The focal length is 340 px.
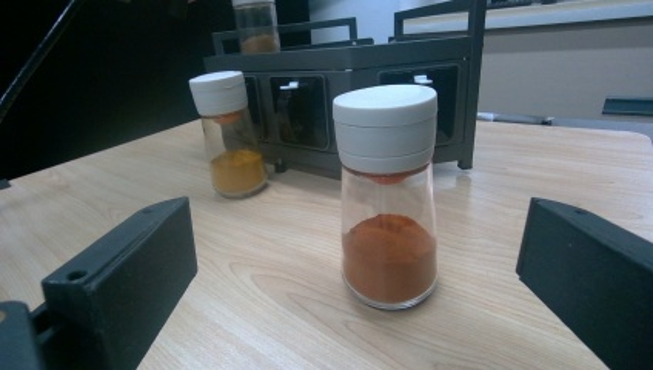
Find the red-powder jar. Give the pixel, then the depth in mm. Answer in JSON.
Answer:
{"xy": [388, 198], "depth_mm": 206}

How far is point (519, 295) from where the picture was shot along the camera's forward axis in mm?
243

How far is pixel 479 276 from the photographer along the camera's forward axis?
0.264m

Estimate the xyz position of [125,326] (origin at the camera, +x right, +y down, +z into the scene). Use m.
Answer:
(-0.039, 0.027, 0.064)

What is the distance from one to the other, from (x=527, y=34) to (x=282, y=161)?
4.629ft

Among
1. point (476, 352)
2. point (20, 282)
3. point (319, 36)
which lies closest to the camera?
point (476, 352)

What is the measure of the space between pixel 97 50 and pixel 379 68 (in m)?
1.152

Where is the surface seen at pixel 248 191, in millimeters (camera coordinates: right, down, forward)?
(-99, 9, 434)

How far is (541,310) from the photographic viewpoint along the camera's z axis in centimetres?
22.9

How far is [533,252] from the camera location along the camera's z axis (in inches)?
3.57

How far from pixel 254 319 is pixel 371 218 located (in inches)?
4.70

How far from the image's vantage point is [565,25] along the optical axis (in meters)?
1.316

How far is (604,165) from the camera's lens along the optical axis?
408 millimetres

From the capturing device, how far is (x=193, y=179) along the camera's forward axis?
0.509 m

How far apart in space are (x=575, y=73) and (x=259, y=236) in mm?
1578

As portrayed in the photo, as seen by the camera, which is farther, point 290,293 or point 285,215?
point 285,215

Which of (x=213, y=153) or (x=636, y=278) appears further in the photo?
(x=213, y=153)

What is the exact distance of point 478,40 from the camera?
35.8 centimetres
